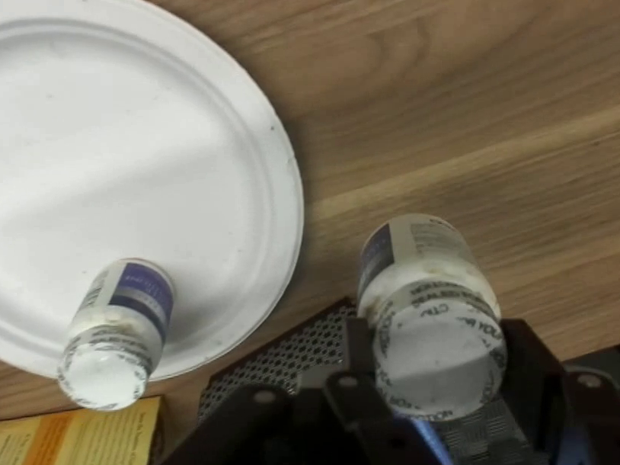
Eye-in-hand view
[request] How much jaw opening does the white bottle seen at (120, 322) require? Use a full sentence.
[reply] The breadth of the white bottle seen at (120, 322) is about 43 mm.
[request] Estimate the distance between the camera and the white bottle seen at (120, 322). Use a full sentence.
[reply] Seen from the camera, the white bottle seen at (120, 322) lies at a depth of 266 mm.
